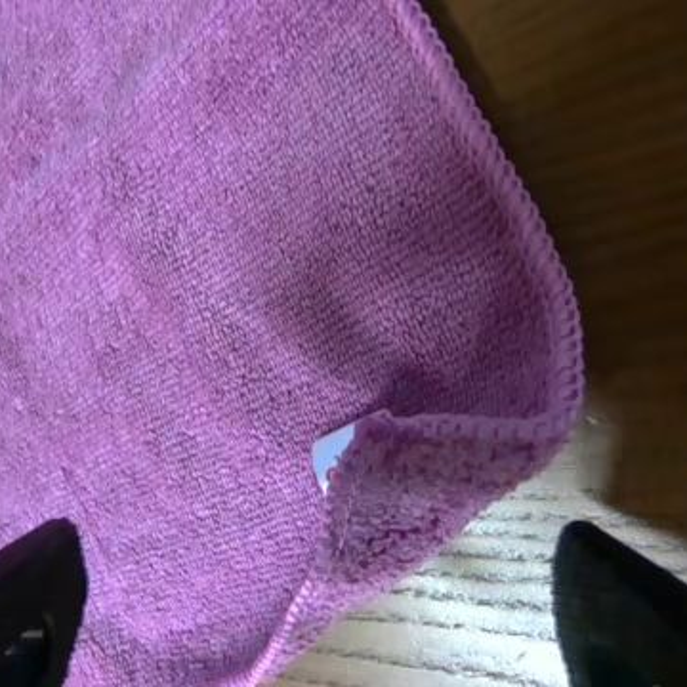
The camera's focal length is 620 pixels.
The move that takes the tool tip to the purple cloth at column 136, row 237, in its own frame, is 42 mm left, 32 mm up and 72 mm forward.
